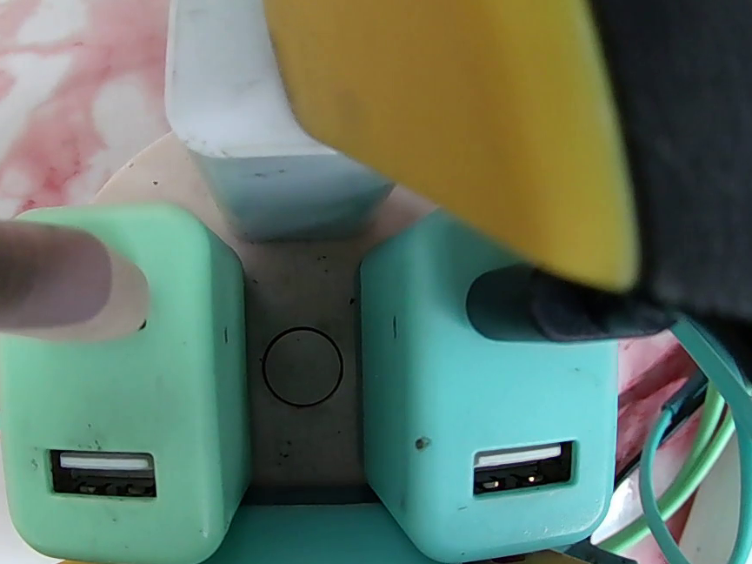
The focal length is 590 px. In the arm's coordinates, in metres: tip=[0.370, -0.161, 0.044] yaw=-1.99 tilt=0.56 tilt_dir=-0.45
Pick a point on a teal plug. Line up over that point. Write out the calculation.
Teal plug: at (313, 557)
Spot straight below the gripper: (284, 536)
Error right in the image ≈ 0.003 m
Error up in the image ≈ 0.007 m (as if seen from straight overhead; perspective puts the point's pixel below the landing spot)
Image right, in the arm's axes = (cos(yaw), sin(yaw)) = (cos(-1.99), sin(-1.99)) = (-0.407, -0.913)
Image up, in the arm's axes = (-sin(yaw), cos(yaw)) = (0.913, -0.407)
Move = error right × image right + error up × image up = 0.003 × (-0.407, -0.913) + 0.007 × (0.913, -0.407) = (0.005, -0.006) m
Target = tip + move = (0.370, -0.161) + (0.005, -0.006) = (0.375, -0.167) m
Distance to move = √(0.005² + (-0.006)²) = 0.008 m
Lined up already (within 0.02 m)? 0.008 < 0.02, so yes
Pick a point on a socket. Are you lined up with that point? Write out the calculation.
Socket: at (301, 288)
Spot straight below the gripper: (284, 536)
Error right in the image ≈ 0.003 m
Error up in the image ≈ 0.042 m
Image right, in the arm's axes = (cos(yaw), sin(yaw)) = (cos(-1.99), sin(-1.99)) = (-0.407, -0.913)
Image up, in the arm's axes = (-sin(yaw), cos(yaw)) = (0.913, -0.407)
Move = error right × image right + error up × image up = 0.003 × (-0.407, -0.913) + 0.042 × (0.913, -0.407) = (0.037, -0.020) m
Target = tip + move = (0.370, -0.161) + (0.037, -0.020) = (0.407, -0.181) m
Distance to move = √(0.037² + (-0.020)²) = 0.042 m
Lined up (within 0.02 m)? 0.042 ≥ 0.02, so no
